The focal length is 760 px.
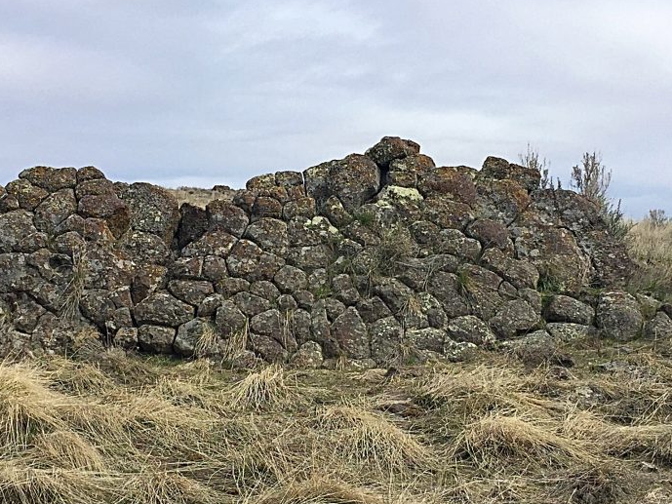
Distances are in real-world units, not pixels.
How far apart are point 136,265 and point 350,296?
7.02 feet

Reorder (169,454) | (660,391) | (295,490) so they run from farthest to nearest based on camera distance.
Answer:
(660,391), (169,454), (295,490)

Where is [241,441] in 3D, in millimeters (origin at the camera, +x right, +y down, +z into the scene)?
(-631, 1262, 5015)

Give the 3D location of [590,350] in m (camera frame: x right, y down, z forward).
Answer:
(2.43, 0.94, 7.33)

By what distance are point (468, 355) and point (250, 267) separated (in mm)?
2254

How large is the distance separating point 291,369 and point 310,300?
2.72 feet

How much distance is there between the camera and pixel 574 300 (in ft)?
25.8

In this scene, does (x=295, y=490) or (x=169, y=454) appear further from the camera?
(x=169, y=454)

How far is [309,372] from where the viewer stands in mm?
6652

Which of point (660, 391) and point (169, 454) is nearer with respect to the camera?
point (169, 454)

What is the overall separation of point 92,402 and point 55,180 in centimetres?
314

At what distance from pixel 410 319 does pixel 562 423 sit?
2247mm

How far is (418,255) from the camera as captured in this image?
779cm

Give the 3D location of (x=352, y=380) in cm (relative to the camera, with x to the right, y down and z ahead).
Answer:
(14, 110, 647)

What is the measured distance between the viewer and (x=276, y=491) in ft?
13.6

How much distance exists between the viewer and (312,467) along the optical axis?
14.5ft

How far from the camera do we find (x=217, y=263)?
738 centimetres

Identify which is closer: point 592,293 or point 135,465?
point 135,465

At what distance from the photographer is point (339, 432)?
5069mm

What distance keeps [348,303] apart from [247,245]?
1.17 metres

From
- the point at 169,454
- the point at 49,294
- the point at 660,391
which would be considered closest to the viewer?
the point at 169,454

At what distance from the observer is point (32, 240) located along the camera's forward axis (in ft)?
24.0

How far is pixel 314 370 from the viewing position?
6744mm
